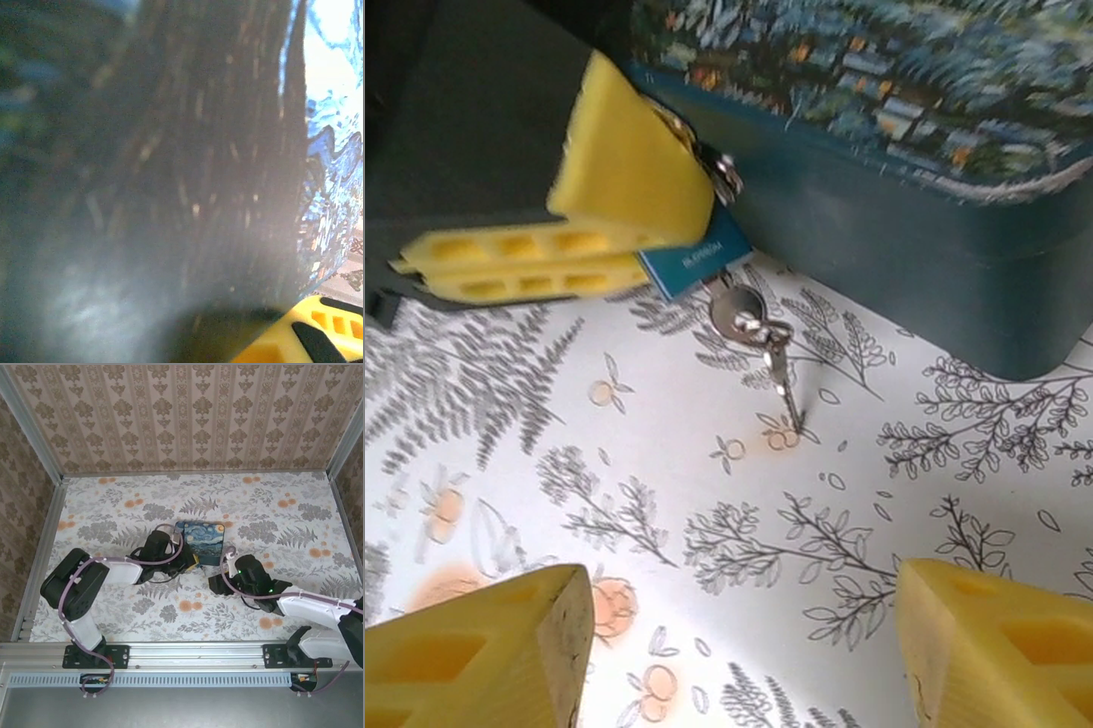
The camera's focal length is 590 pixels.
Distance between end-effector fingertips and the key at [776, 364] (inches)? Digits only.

3.0

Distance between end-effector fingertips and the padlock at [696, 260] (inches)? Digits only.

2.9

